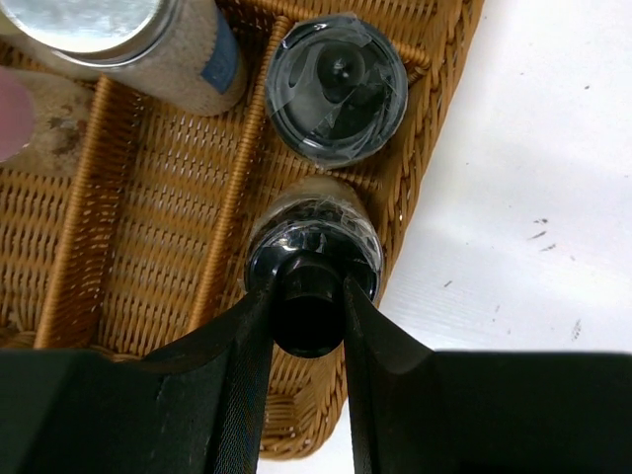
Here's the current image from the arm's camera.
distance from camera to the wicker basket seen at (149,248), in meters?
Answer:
0.281 m
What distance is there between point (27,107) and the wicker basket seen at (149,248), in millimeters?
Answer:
120 mm
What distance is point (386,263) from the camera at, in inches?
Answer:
9.2 in
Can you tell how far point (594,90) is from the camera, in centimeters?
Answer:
28.7 cm
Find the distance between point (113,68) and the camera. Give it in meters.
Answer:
0.137 m
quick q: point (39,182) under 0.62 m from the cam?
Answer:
yes
